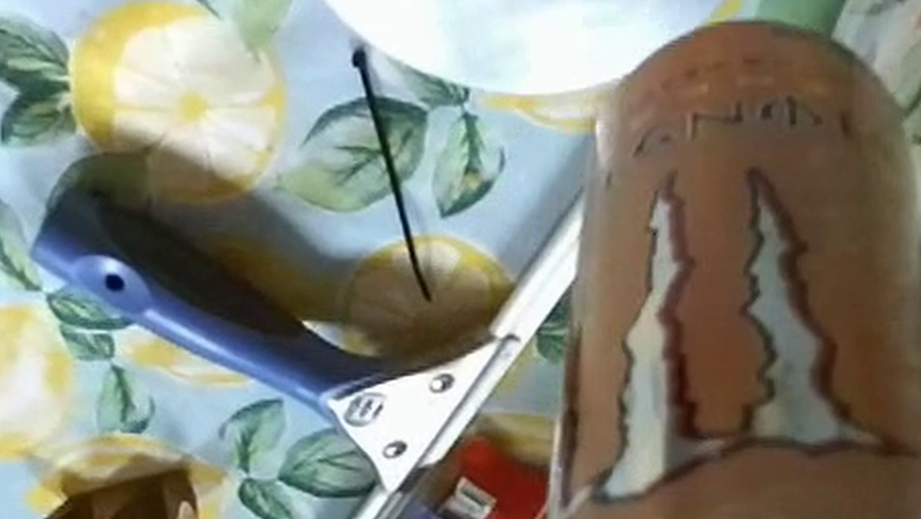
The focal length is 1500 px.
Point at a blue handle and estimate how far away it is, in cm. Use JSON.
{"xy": [113, 254], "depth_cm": 52.3}
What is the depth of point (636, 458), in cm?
15.8
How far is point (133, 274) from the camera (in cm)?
52.5
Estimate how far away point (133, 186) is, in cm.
53.9
